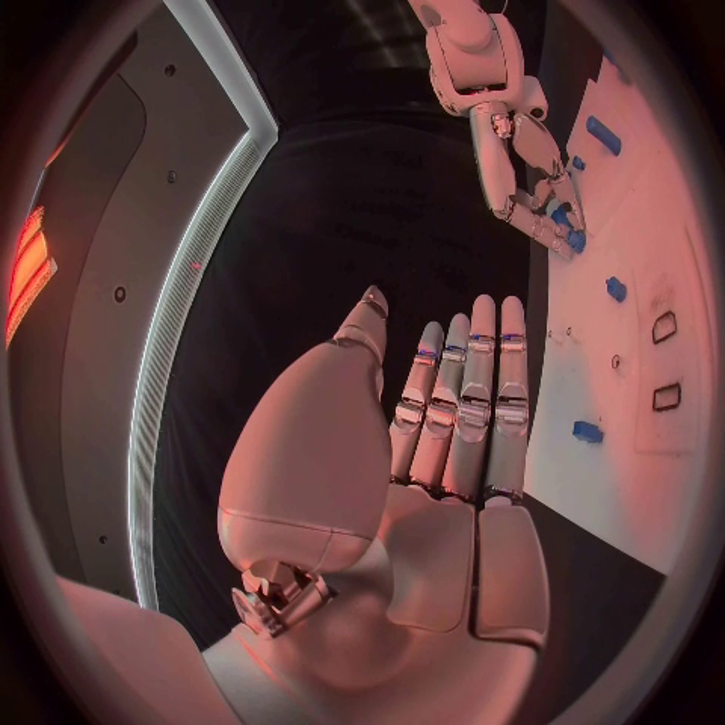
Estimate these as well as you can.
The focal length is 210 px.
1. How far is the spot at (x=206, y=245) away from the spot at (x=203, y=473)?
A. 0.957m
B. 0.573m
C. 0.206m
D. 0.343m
A.
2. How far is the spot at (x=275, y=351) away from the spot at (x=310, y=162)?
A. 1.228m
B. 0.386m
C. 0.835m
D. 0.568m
C.
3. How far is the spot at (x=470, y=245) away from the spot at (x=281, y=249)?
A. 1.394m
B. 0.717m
B.
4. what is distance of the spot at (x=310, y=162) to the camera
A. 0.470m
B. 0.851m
B.
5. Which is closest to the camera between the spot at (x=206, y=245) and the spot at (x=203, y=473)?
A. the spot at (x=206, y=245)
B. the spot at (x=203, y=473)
B.
